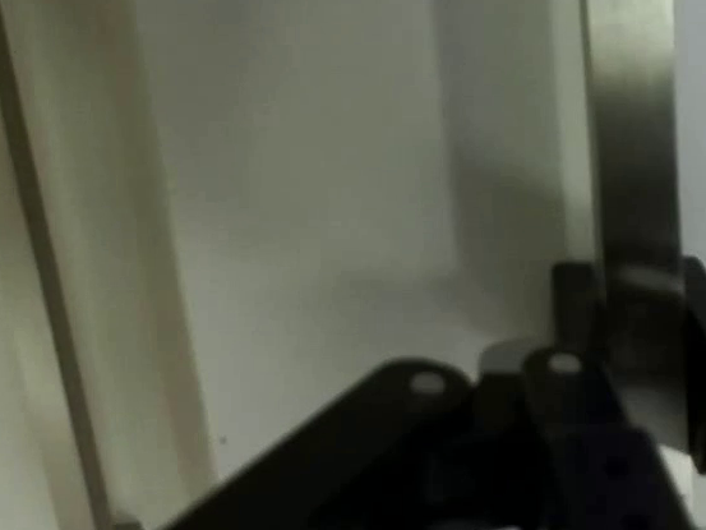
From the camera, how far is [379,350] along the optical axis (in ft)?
0.642

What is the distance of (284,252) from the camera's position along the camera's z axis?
0.196 meters

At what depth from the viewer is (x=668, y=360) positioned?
139mm

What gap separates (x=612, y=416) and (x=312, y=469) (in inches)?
1.45

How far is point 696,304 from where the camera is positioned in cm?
14.3

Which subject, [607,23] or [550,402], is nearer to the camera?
[550,402]

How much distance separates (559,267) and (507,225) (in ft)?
0.080

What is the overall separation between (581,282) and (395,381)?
0.046 m

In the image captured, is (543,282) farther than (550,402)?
Yes

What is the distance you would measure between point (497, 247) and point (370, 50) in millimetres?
46

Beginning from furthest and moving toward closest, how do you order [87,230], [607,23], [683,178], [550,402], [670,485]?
[87,230] > [683,178] > [607,23] > [550,402] > [670,485]

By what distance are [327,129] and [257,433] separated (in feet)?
0.226

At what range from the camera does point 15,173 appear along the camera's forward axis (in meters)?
0.290

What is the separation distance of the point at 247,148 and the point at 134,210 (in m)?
0.137

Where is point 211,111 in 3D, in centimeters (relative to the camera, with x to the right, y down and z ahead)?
(-2.8, -3.1, 19.2)

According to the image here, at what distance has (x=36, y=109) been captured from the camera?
309 millimetres

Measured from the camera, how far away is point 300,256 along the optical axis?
0.196 meters

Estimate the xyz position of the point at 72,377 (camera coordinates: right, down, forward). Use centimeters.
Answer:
(-9.1, 3.6, 32.1)

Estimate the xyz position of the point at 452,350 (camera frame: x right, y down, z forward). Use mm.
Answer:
(21, 17, 191)

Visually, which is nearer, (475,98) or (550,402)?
(550,402)

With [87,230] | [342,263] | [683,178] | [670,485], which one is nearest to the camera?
[670,485]

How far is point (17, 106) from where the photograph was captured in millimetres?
292

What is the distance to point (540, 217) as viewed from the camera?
178 mm
